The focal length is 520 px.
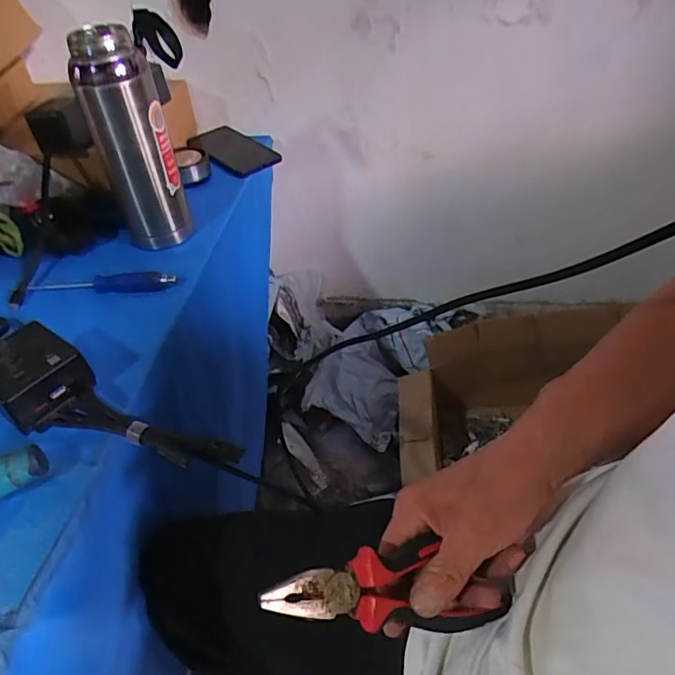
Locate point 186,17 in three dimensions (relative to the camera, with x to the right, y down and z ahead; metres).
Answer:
(-0.226, -0.474, 0.817)

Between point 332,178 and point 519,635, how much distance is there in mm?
748

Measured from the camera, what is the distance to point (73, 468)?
412mm

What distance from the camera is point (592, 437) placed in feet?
1.066

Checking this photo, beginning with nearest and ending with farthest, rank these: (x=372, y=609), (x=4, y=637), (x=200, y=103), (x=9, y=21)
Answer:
1. (x=372, y=609)
2. (x=4, y=637)
3. (x=9, y=21)
4. (x=200, y=103)

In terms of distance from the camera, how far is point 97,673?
0.429 m

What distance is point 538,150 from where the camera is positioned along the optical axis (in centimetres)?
86.2

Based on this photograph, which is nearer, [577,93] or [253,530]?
[253,530]

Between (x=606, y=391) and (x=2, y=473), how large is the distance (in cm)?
43.2

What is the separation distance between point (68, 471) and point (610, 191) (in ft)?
3.029

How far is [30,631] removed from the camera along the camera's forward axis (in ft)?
1.095

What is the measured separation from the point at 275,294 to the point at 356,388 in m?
0.244

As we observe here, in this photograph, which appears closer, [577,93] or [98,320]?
[98,320]

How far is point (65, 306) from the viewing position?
1.846 feet

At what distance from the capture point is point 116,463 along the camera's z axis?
1.407 feet

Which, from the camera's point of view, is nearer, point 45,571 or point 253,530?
point 45,571

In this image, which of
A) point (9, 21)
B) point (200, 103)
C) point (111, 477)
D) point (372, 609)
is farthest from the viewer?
point (200, 103)

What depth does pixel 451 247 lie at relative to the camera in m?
1.072

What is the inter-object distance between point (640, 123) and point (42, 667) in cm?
99.3

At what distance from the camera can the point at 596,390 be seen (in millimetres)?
341

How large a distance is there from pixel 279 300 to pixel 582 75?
23.27 inches

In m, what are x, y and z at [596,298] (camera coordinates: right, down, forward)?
(0.490, -0.070, 1.008)

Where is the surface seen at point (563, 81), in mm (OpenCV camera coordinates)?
(322, -364, 787)
